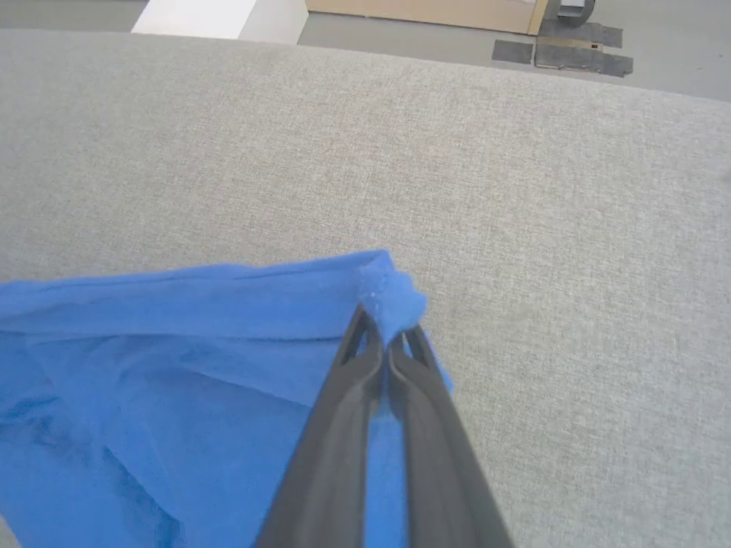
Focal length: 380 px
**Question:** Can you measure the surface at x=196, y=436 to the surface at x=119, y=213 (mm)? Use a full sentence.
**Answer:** From the surface at x=196, y=436 to the surface at x=119, y=213 it is 167 millimetres.

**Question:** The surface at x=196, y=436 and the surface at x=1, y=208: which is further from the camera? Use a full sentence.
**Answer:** In this photo, of the surface at x=196, y=436 and the surface at x=1, y=208, the more distant one is the surface at x=1, y=208.

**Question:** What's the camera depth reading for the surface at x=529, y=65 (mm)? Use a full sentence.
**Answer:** In this image, the depth of the surface at x=529, y=65 is roughly 692 millimetres.

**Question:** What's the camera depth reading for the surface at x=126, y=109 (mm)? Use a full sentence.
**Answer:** Looking through the camera, the surface at x=126, y=109 is about 297 millimetres away.

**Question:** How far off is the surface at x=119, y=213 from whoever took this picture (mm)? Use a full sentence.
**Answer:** The depth of the surface at x=119, y=213 is 261 millimetres.

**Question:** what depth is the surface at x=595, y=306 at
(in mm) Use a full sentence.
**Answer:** In this image, the depth of the surface at x=595, y=306 is roughly 203 millimetres.

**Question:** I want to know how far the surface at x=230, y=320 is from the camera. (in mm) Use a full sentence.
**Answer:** The surface at x=230, y=320 lies at roughly 153 millimetres from the camera.

